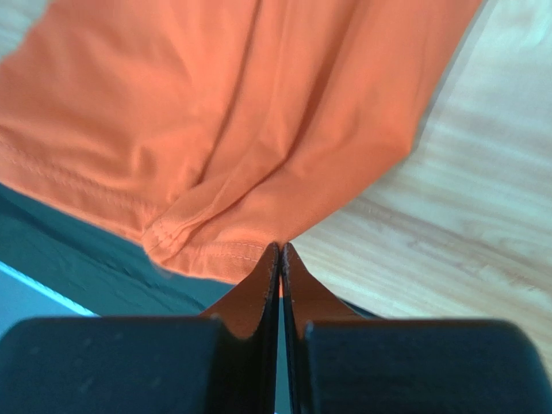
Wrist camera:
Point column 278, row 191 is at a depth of 0.187 meters.
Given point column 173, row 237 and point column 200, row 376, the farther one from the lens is point column 173, row 237.
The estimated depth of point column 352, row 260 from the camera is 0.221 meters.
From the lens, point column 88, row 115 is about 0.205 meters away.
